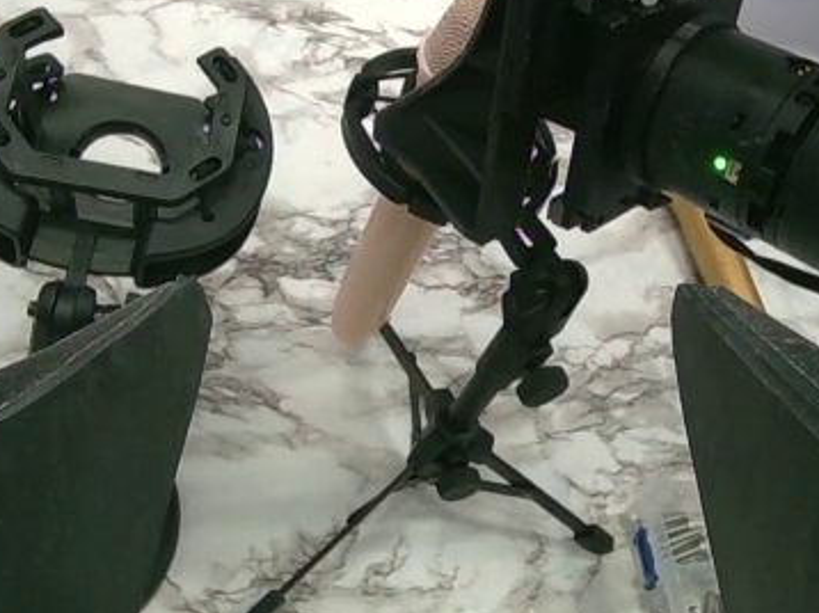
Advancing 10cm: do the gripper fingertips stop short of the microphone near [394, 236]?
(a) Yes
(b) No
a

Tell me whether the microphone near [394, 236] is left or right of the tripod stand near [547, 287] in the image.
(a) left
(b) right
a

